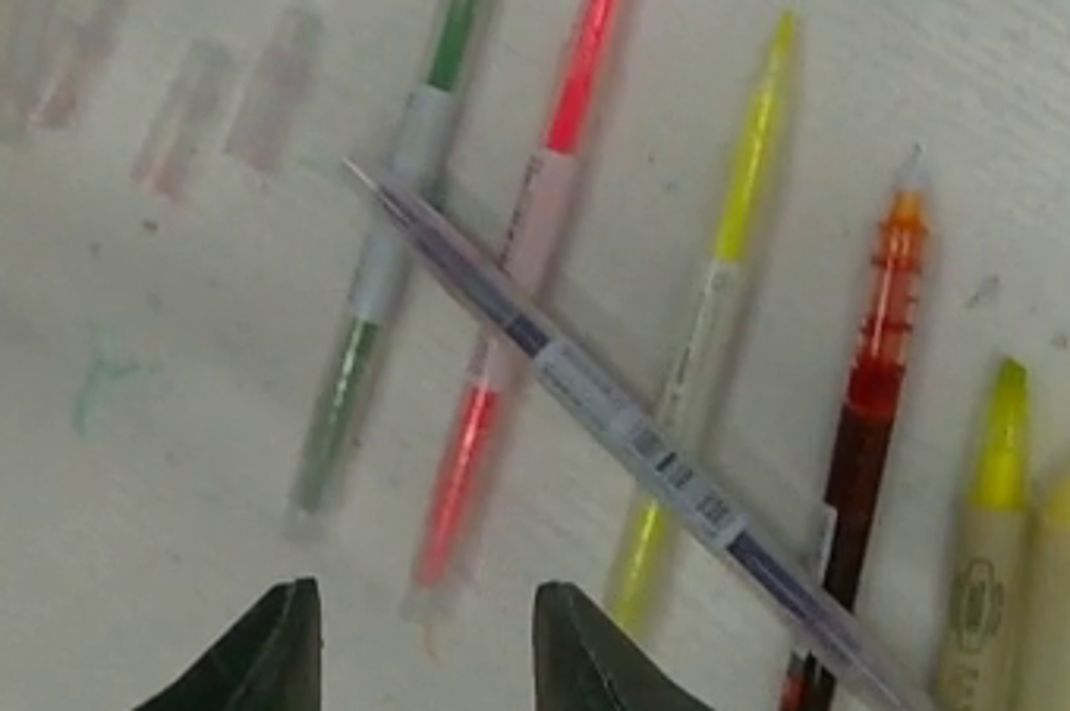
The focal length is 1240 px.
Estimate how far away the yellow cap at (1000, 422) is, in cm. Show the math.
Actual span ≈ 2.5 cm
Edge pixels: (1000, 363), (1000, 508)
Span in the image = 508 − 363 = 145 px
Depth = focal length × actual span / span in the image = 1240 × 2.5 / 145 = 21.4 cm
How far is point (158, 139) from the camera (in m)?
0.269
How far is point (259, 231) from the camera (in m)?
0.264
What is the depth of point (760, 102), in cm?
22.1
